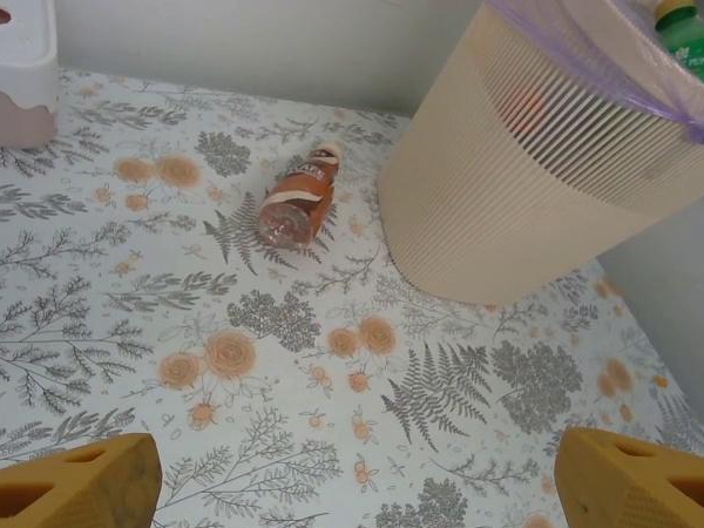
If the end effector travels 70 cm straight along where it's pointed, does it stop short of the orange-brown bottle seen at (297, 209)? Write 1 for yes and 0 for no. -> 0
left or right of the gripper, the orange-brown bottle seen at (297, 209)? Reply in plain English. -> left
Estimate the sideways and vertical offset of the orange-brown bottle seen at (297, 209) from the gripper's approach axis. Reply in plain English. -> You'd move 5.0 cm to the left and 4.5 cm down.
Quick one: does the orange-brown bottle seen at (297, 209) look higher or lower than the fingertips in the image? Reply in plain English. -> In the image, the orange-brown bottle seen at (297, 209) appears higher than the fingertips.
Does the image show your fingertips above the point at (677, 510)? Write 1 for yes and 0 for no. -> 1.
